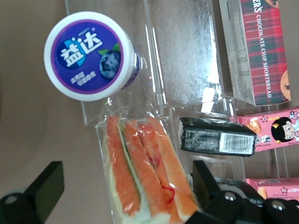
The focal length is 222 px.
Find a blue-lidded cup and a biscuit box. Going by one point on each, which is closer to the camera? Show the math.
Blue-lidded cup: at (89, 56), depth: about 13.1 cm
Biscuit box: at (251, 18), depth: about 24.3 cm
Depths: 13.1 < 24.3
Closer: blue-lidded cup
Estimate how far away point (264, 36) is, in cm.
24.2
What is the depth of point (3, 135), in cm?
38.1
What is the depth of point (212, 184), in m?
0.107
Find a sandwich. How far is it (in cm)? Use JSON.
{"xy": [147, 170], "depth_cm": 14.2}
